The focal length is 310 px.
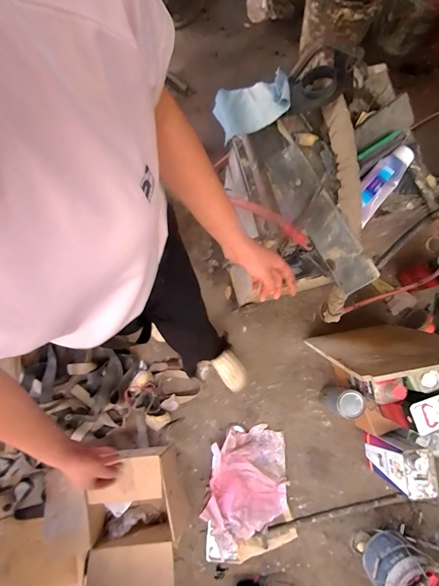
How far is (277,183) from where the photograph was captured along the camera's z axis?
0.733 metres

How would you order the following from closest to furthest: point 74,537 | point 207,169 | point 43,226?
point 43,226, point 207,169, point 74,537

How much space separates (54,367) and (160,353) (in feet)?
1.575

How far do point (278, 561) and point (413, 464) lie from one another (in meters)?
0.685

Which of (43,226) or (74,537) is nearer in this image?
(43,226)

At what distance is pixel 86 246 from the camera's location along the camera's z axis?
266mm

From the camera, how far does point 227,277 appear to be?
4.856 feet

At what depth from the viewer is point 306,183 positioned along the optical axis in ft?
2.384

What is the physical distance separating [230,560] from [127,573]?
0.401 m

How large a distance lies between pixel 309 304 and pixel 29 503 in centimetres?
153.2

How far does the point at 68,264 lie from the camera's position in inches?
10.35

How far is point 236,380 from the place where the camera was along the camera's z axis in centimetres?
125.5

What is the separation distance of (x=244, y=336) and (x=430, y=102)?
1541 mm

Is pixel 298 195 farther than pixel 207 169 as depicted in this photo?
Yes

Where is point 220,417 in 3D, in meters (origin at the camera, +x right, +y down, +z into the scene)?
(0.007, 0.553, 1.338)

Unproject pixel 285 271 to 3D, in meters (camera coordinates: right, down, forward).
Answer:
(0.116, -0.036, 0.556)

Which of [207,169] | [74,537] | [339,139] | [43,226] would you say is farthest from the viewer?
[74,537]

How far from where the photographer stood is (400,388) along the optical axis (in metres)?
1.004

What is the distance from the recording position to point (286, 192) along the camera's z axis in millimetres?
729

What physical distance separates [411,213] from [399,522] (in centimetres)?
124.8

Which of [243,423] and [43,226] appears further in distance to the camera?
[243,423]

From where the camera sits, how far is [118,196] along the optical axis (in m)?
0.264

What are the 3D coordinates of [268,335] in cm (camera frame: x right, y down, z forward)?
(22.9, 20.6, 145.4)
